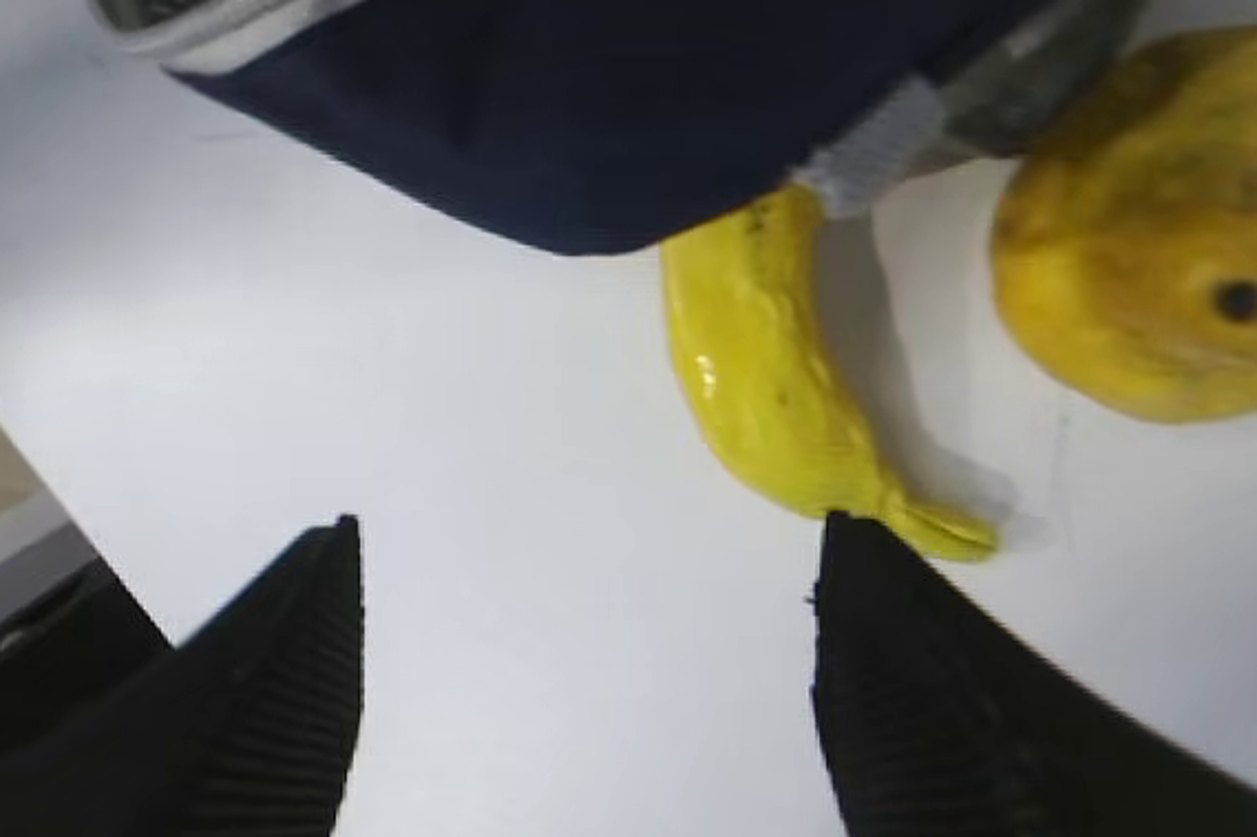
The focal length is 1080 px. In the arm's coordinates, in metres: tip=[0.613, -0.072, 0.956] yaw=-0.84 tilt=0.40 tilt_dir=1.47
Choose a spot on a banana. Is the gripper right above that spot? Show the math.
Banana: pixel (780, 420)
Where the gripper would land: (715, 415)
Gap right in the image ≈ 0.014 m
Gap up in the image ≈ -0.001 m
Image right, in the arm's axes = (cos(yaw), sin(yaw)) = (cos(-0.84), sin(-0.84)) = (0.667, -0.745)
Image up, in the arm's axes = (-sin(yaw), cos(yaw)) = (0.745, 0.667)
Move = gap right × image right + gap up × image up = 0.014 × (0.667, -0.745) + (-0.001) × (0.745, 0.667) = (0.009, -0.011) m
Target = tip + move = (0.613, -0.072) + (0.009, -0.011) = (0.622, -0.083) m
Length of the move = √(0.009² + (-0.011)²) = 0.014 m
Lined up (within 0.02 m)? 0.014 < 0.02, so yes
